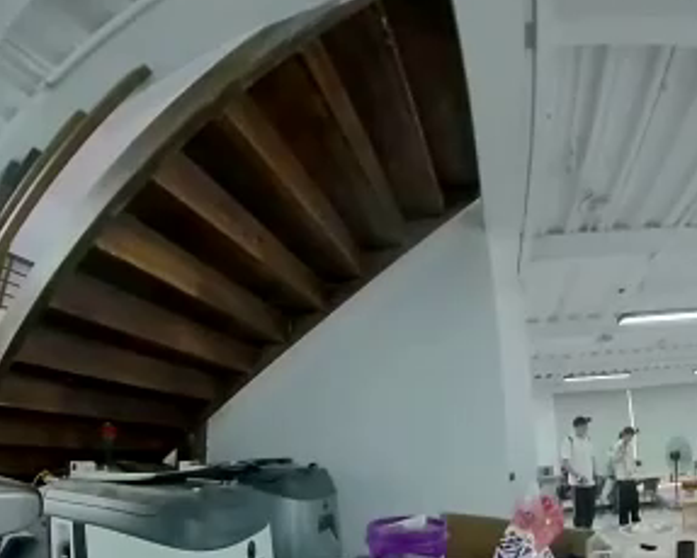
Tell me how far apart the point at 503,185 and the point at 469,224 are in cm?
32.4

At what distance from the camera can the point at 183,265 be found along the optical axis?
4.528ft

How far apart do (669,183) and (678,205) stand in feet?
0.928

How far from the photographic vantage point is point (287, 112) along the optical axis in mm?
1237

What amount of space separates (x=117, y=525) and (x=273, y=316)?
1384 millimetres

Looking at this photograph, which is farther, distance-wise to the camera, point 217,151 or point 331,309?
point 331,309

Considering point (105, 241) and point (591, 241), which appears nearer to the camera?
point (105, 241)

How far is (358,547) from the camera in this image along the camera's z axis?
141.5cm

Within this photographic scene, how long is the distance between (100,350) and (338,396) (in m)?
1.123

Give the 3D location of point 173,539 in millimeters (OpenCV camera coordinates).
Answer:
(-362, 487, 564)

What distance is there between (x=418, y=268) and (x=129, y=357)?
147.5cm

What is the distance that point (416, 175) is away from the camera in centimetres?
171.3

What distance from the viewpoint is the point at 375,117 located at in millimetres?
1424

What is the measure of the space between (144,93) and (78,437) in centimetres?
157.1

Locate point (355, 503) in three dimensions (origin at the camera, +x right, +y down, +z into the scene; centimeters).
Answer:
(2.1, 106.0, 151.9)

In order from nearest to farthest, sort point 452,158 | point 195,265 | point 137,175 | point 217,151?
point 137,175 → point 217,151 → point 195,265 → point 452,158

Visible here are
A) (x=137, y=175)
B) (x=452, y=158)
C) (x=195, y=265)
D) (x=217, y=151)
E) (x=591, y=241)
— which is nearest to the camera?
(x=137, y=175)

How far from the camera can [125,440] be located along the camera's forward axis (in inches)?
65.98

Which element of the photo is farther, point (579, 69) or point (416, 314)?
point (416, 314)

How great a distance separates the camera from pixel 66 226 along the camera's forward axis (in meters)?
1.066

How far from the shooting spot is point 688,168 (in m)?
1.619

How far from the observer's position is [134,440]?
5.740 feet

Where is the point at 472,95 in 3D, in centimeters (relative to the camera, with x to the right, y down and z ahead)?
(42.4, -67.5, 127.5)
